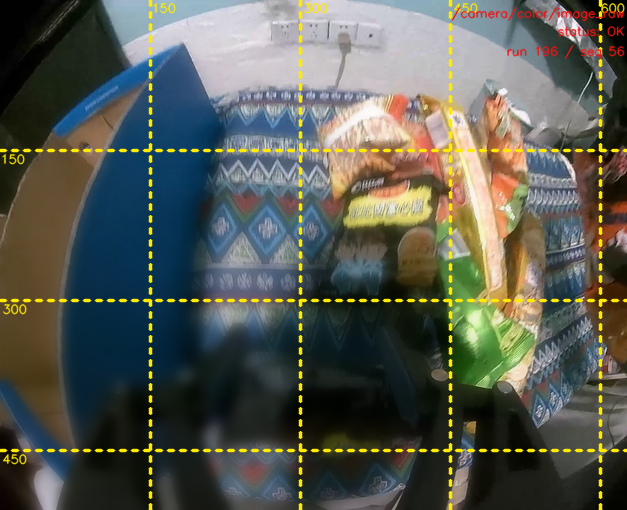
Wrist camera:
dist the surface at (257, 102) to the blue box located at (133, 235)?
roughly 20.4cm
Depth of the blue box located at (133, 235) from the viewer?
roughly 10.6cm
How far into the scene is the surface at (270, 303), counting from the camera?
roughly 17.2cm
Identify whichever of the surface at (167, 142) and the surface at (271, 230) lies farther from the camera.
the surface at (271, 230)
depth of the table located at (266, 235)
roughly 18.5cm
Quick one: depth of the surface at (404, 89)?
roughly 64.4cm
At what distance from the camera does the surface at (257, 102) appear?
roughly 22.1cm
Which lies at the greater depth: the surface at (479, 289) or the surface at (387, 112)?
the surface at (387, 112)
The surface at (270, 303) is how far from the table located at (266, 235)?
roughly 5.3cm
